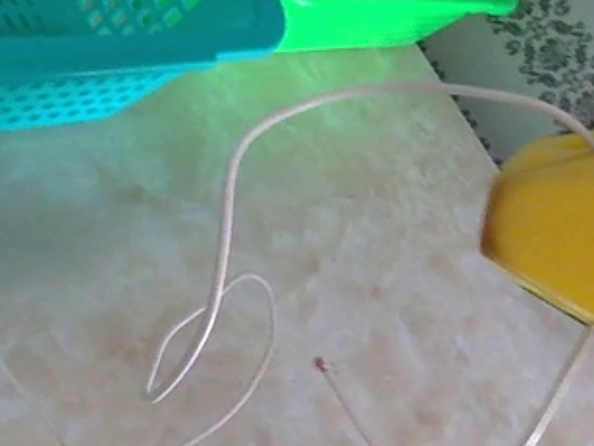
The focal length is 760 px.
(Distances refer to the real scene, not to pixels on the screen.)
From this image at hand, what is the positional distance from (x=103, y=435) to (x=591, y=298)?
9.36 inches

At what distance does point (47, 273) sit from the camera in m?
0.336

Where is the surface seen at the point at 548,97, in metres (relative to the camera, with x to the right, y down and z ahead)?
(0.235, -0.117, 0.714)

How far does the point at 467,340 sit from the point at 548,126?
292 mm

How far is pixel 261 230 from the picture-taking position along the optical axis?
0.438 meters

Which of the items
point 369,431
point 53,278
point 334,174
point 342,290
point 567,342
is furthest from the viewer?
point 567,342

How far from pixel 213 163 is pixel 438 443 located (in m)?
0.210

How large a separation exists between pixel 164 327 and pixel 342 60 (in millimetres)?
309

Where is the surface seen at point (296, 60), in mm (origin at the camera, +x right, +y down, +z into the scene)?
(-1, -116, 552)

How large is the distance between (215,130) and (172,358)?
0.157 meters

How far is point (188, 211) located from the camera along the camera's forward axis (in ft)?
1.343

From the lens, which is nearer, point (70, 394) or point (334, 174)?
point (70, 394)

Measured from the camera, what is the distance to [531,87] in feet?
2.373

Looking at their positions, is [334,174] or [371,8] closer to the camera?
[371,8]

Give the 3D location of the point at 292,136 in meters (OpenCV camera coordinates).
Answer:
(-0.003, -0.057, 0.504)

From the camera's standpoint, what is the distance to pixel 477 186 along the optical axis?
634 mm

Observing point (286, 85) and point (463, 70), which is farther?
point (463, 70)

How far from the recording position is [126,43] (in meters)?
0.282

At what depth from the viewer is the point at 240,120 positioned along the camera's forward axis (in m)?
0.477

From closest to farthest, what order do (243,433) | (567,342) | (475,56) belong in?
(243,433)
(567,342)
(475,56)

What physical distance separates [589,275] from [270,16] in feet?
0.829

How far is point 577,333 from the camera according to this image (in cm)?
61.8

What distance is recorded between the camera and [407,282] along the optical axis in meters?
0.503
